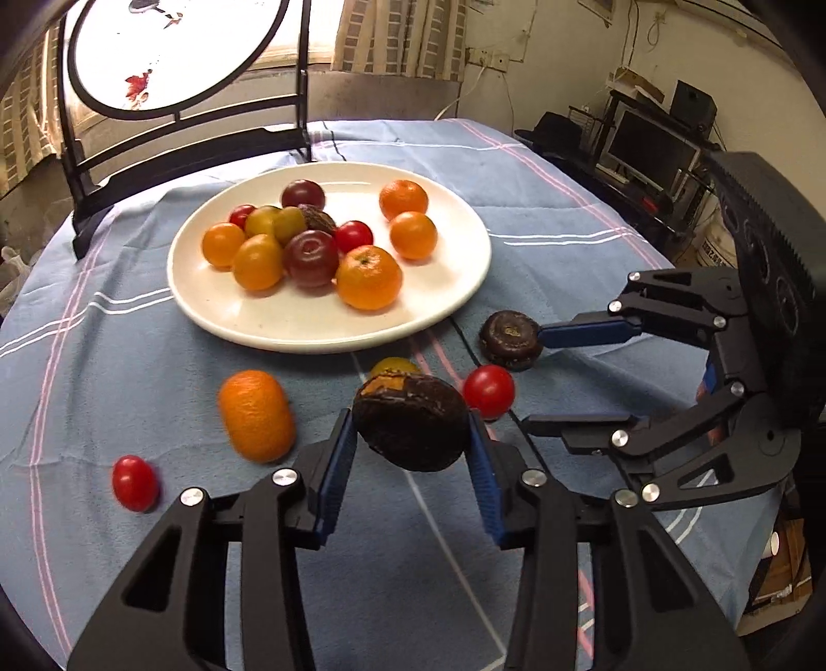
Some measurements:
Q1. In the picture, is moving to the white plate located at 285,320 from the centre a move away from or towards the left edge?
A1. towards

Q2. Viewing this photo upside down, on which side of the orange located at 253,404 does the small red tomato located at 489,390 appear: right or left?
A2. left

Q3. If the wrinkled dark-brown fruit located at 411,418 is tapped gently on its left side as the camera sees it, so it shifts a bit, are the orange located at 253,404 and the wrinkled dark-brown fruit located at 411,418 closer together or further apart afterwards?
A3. further apart

